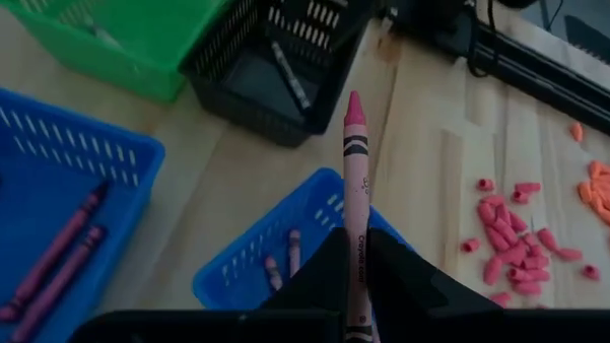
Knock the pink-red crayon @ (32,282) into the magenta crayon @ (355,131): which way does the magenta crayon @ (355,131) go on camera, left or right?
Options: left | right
right
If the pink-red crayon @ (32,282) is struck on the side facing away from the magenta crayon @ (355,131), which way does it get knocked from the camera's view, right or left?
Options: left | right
right
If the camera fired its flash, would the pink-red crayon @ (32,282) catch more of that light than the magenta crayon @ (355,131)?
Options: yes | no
no
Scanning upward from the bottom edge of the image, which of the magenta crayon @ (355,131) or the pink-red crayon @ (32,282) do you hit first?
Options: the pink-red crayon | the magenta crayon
the pink-red crayon
